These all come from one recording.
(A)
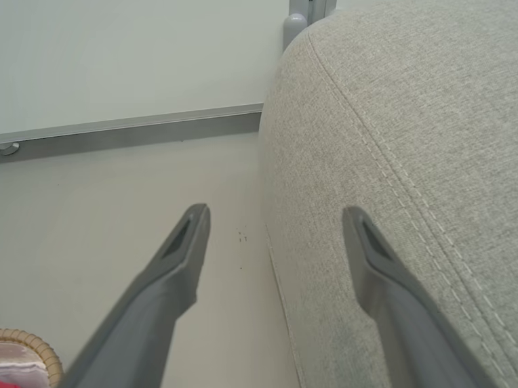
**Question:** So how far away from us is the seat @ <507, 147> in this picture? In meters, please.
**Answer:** 0.142

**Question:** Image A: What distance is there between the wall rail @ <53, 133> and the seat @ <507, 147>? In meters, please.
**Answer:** 0.670

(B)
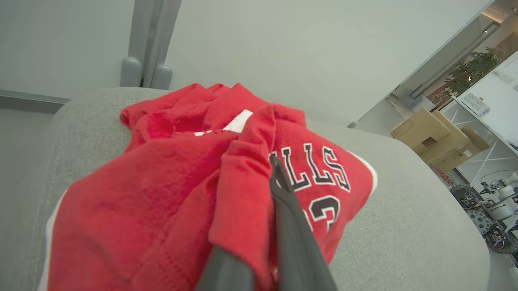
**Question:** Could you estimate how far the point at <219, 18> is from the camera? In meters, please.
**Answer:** 0.458

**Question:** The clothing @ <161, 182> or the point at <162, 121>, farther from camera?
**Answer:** point at <162, 121>

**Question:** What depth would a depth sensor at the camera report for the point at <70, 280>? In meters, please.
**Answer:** 0.095

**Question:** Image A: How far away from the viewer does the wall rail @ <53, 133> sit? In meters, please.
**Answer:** 0.599

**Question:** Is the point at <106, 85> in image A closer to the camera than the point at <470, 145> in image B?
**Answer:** Yes

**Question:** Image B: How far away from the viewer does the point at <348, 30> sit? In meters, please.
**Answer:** 0.591

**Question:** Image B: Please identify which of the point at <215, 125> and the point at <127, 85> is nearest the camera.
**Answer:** point at <215, 125>

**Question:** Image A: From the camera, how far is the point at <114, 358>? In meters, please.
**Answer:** 0.061

